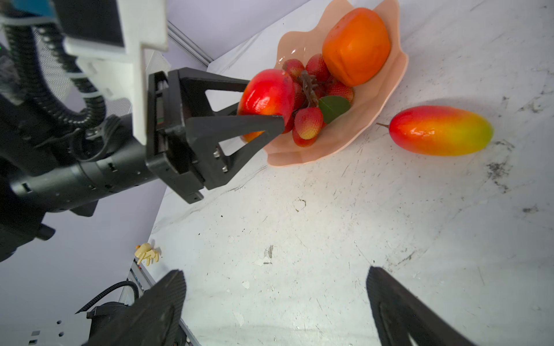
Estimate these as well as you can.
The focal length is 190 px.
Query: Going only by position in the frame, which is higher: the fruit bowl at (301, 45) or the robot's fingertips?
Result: The fruit bowl at (301, 45).
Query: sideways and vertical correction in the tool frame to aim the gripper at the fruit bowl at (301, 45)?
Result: Right by 54 mm / up by 113 mm.
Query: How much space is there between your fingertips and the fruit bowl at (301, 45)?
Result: 363 mm.
